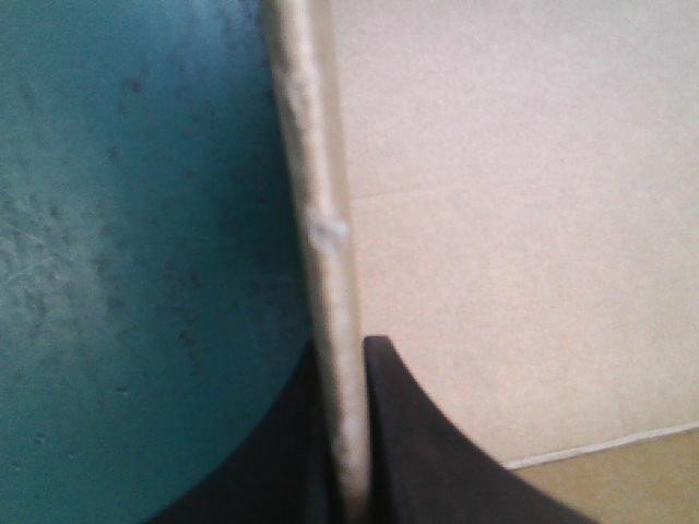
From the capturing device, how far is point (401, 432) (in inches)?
3.09

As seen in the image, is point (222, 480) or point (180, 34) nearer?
point (222, 480)

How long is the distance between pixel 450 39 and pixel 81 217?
112 mm

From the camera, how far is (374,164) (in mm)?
155

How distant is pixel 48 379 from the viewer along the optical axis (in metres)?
0.163

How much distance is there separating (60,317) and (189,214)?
0.048 m

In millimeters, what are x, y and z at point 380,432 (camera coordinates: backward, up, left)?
(-80, -29, -5)

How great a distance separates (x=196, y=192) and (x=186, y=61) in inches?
1.37

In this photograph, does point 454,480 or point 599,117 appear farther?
point 599,117

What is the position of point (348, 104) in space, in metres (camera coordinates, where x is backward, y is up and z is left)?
(-0.148, 0.036, -0.001)

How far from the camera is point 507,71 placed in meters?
0.154

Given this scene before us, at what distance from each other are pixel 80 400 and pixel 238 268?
0.211ft

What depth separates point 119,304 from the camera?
0.521ft

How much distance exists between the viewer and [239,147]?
14.9cm

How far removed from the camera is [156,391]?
0.170m

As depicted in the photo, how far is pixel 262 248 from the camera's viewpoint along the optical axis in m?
0.160

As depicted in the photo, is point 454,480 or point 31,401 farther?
point 31,401

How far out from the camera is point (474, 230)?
0.167m

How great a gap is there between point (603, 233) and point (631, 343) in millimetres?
45

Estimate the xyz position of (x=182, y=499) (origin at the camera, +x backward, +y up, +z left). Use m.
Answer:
(-0.064, -0.031, 0.019)

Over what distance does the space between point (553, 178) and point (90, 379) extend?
6.04 inches
